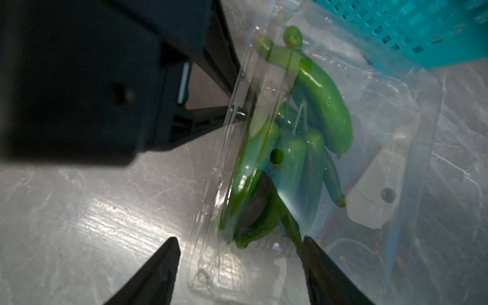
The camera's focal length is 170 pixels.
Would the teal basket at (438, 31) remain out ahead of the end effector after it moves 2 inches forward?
yep
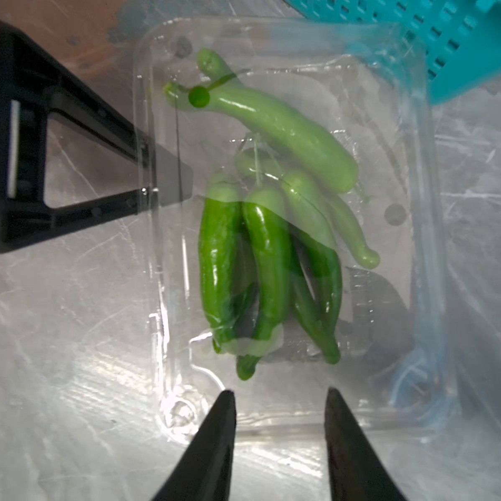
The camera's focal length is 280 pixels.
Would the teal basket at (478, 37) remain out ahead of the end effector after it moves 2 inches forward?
yep
